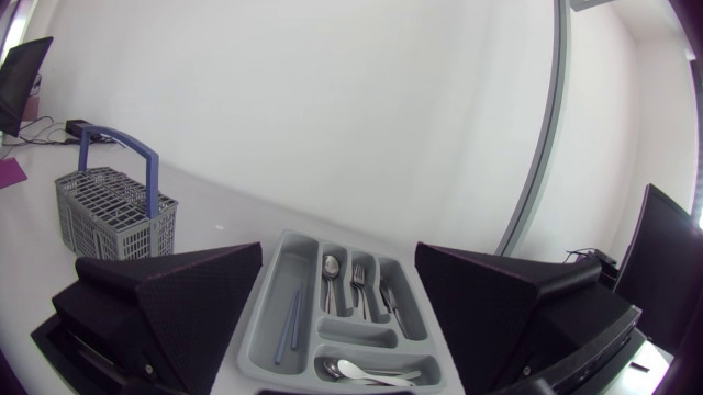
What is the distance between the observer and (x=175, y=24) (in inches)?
26.92

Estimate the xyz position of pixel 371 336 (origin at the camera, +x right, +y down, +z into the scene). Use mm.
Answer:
(48, 238, 338)

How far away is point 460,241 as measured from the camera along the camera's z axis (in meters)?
0.860

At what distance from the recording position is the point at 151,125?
2.533 ft

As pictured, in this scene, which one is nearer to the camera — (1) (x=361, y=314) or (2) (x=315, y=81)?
(1) (x=361, y=314)

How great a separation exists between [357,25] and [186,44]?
2.121ft

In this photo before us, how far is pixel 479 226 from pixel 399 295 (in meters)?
0.555

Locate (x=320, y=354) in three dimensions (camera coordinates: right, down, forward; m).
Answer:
(-0.028, 0.227, 0.276)

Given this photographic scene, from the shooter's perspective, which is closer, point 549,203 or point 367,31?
point 367,31

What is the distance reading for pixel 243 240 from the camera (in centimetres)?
53.7

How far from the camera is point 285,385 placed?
0.228m

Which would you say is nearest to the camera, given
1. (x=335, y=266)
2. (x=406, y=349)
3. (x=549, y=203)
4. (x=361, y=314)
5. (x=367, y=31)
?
(x=406, y=349)

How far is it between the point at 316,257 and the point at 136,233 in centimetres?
33.3

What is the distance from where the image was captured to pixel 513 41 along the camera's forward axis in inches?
27.17

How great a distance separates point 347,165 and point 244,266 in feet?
2.389

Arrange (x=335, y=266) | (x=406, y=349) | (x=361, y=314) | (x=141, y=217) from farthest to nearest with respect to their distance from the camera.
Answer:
(x=335, y=266) > (x=361, y=314) > (x=406, y=349) > (x=141, y=217)

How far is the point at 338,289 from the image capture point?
464mm

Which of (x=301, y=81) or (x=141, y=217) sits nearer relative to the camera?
(x=141, y=217)

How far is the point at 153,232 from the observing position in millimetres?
282

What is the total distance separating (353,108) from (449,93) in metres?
0.336

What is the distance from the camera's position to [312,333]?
29.1cm

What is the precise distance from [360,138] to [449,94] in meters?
0.344

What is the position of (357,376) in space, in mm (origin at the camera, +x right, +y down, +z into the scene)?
(22, 262, 266)
